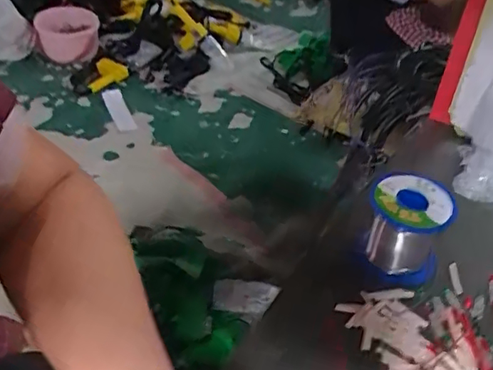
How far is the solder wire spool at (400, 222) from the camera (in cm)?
41.4
